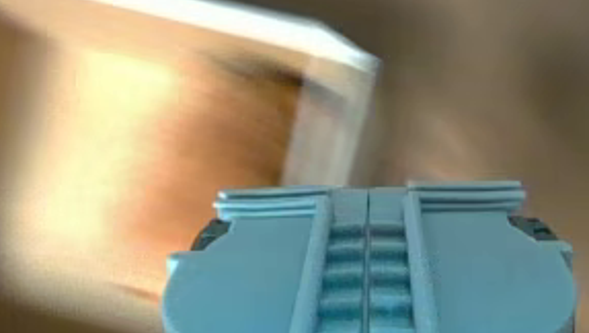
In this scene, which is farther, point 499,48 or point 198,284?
point 499,48

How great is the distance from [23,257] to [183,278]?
0.975ft

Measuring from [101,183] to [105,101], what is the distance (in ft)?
0.14

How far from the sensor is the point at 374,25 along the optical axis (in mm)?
349

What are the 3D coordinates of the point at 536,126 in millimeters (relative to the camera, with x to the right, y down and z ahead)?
(122, -20, 325)

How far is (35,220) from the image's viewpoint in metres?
0.36

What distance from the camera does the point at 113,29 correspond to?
12.52 inches

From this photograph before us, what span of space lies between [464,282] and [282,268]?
0.02 metres

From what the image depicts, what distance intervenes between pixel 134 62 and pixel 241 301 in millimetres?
302

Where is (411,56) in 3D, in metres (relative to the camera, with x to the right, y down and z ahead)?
(0.061, -0.056, 0.343)

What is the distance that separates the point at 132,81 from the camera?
0.36 meters

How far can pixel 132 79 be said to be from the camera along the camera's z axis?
0.36 m

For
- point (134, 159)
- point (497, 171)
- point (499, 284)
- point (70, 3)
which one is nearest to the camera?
point (499, 284)

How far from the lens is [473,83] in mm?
335

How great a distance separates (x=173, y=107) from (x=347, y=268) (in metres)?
0.28

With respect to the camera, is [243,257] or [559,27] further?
[559,27]

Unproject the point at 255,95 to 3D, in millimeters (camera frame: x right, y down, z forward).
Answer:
(-19, -36, 349)

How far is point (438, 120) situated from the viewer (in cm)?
33.5

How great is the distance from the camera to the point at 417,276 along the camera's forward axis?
3.17 inches

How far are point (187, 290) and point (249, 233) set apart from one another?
16 mm

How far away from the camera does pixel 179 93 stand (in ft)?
1.17

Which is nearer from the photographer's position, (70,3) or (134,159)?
(70,3)

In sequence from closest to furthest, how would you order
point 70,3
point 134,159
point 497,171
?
point 70,3, point 497,171, point 134,159
